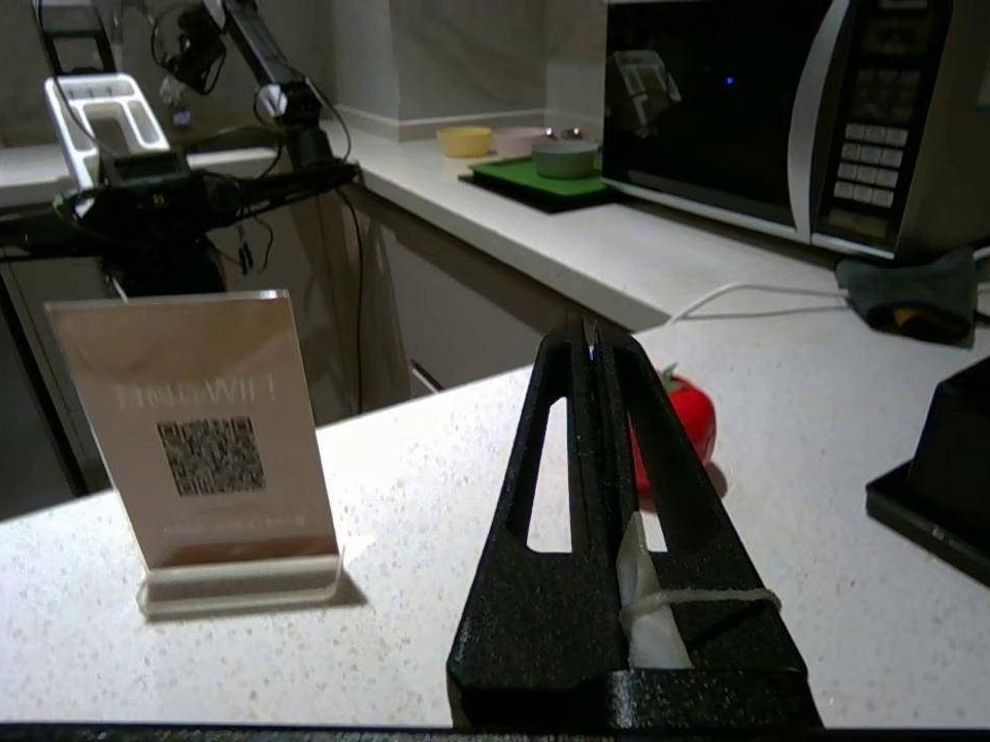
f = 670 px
### In this image, is the QR-code sign narrower than 80 mm? Reply YES or NO.
YES

### What's the range from the camera to the QR-code sign? Tell me briefly.
About 315 mm from the camera.

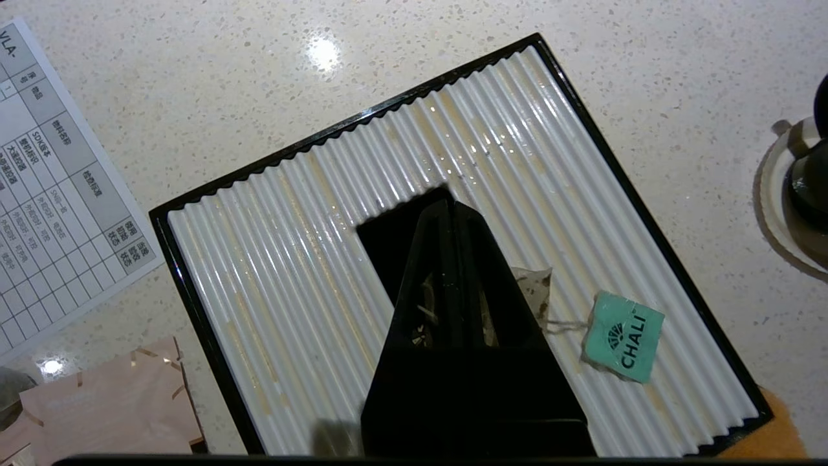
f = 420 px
### What's the range from the camera to the teal tag? Tell me briefly.
About 117 mm from the camera.

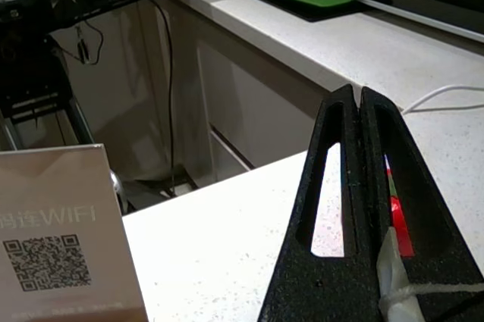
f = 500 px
### What's the range from the camera to the QR-code sign? Tell me briefly.
About 301 mm from the camera.

